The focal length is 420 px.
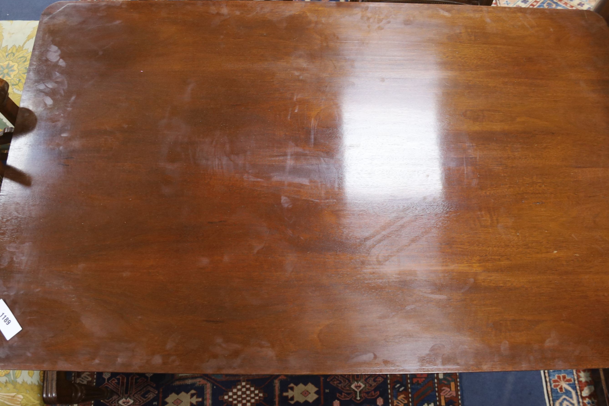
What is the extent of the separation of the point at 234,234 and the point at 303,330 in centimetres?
27

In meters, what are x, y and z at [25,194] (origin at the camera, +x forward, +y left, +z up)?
(1.04, 0.67, 0.02)

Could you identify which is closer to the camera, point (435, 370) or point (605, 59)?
point (435, 370)

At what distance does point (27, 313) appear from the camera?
0.95 metres

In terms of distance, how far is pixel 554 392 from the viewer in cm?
154

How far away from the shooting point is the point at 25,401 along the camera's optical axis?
45.1 inches

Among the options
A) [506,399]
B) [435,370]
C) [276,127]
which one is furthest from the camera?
[506,399]

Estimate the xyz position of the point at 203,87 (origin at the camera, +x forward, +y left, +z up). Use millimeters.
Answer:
(1116, 264, 303)

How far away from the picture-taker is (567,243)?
38.8 inches

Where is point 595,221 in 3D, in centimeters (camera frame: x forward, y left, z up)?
(100, -70, -5)

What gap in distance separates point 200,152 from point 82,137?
30cm

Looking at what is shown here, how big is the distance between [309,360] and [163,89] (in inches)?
30.1

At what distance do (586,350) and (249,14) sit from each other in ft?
3.88

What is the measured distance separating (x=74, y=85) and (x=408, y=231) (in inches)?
36.9

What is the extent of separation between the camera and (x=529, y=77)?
3.68 feet

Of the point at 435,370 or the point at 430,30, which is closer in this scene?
the point at 435,370

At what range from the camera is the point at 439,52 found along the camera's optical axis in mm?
1151

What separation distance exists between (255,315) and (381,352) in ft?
0.94

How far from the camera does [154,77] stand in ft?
3.71

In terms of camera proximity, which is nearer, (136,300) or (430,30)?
(136,300)

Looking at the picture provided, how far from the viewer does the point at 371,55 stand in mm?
1148

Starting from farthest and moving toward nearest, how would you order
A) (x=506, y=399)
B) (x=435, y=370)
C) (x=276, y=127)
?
(x=506, y=399), (x=276, y=127), (x=435, y=370)

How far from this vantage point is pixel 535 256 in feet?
3.21
